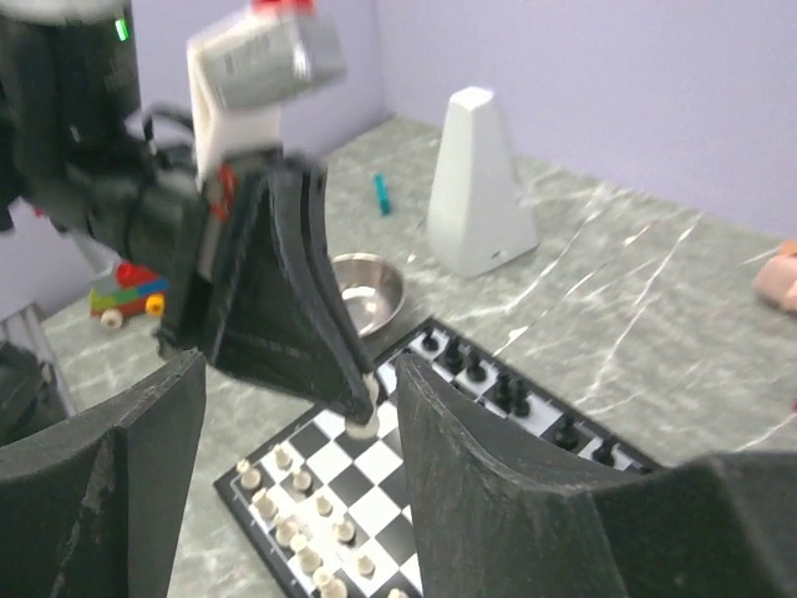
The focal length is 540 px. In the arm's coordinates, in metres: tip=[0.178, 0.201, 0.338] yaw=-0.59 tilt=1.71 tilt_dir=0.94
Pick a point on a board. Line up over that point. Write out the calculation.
Board: pixel (354, 467)
Spot straight below the gripper: below the image
Error right in the image ~ -0.039 m
Error up in the image ~ 0.157 m
Image right, in the arm's axes = (cos(yaw), sin(yaw)) = (cos(-0.59), sin(-0.59)) = (0.831, -0.556)
Image up, in the arm's axes = (-sin(yaw), cos(yaw)) = (0.556, 0.831)
Move = error right * image right + error up * image up = -0.039 * (0.831, -0.556) + 0.157 * (0.556, 0.831) = (0.055, 0.152) m
Target = tip + move = (0.178, 0.201) + (0.055, 0.152) = (0.233, 0.353) m
Distance to move = sqrt(0.055**2 + 0.152**2) = 0.162 m
Already lined up (within 0.02 m)? 0.162 >= 0.02, so no
